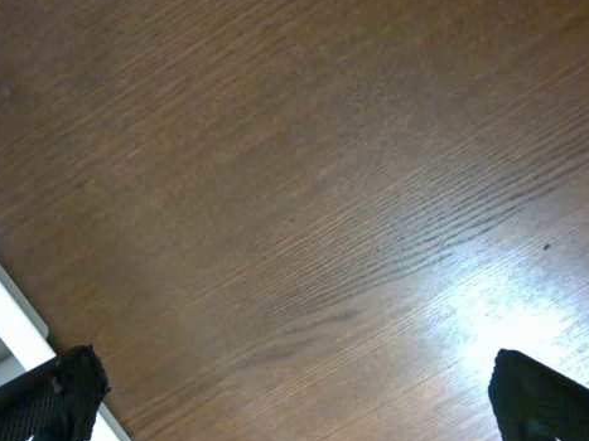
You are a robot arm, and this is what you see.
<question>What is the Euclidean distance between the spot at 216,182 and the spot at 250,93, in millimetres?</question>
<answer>58 mm</answer>
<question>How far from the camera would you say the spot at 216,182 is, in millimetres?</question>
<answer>257 mm</answer>
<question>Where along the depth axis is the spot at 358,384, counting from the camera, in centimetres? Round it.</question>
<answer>29 cm</answer>
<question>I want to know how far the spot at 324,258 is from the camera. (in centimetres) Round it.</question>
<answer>27 cm</answer>
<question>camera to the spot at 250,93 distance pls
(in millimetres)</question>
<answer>248 mm</answer>
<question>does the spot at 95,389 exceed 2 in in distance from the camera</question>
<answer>Yes</answer>
